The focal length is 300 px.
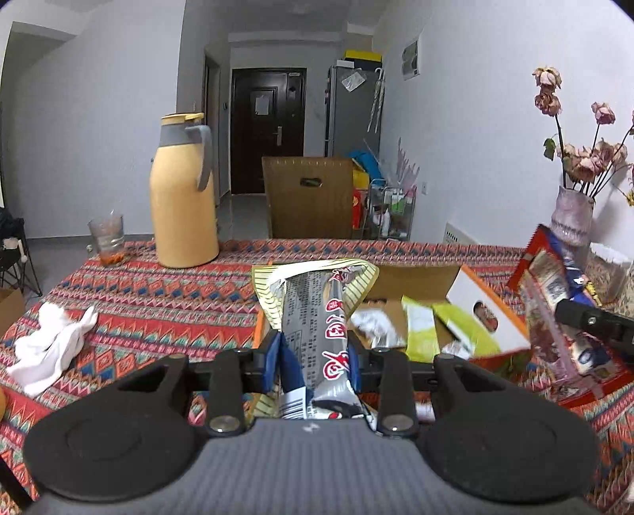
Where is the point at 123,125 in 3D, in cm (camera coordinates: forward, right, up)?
(219.1, -181.1, 133.8)

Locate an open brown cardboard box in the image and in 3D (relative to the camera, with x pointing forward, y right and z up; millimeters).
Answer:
(416, 281), at (479, 176, -29)

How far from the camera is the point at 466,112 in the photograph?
1.292 metres

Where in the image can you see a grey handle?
(207,155)

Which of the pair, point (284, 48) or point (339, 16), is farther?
point (284, 48)

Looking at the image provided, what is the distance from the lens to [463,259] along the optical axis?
2.230 ft

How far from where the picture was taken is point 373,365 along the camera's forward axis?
0.107 meters

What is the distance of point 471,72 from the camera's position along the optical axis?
3.795ft

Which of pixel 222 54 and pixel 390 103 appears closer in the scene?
pixel 390 103

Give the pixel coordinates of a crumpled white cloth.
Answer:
(52,341)

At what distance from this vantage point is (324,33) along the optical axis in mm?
3474

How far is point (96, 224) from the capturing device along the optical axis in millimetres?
515

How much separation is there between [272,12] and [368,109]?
6.670 feet

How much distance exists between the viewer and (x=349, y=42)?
296.8 cm

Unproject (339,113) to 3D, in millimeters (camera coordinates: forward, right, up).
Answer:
(2779, 279, 1559)

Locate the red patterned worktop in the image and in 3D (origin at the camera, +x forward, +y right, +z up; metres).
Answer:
(159, 301), at (0.453, -0.260, -0.063)

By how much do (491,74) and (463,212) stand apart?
2.507 ft

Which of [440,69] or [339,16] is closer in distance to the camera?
[440,69]

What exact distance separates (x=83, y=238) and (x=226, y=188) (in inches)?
98.46

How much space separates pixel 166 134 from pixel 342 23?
4039mm

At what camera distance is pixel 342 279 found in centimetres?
16.9
